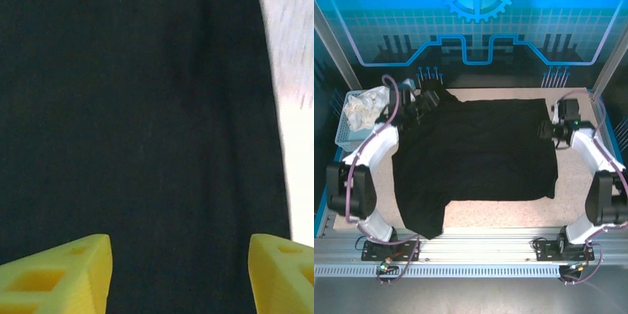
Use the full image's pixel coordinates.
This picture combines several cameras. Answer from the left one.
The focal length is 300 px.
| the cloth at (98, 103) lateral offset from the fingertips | 67 mm to the left. |
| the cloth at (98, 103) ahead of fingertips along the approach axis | 174 mm. |
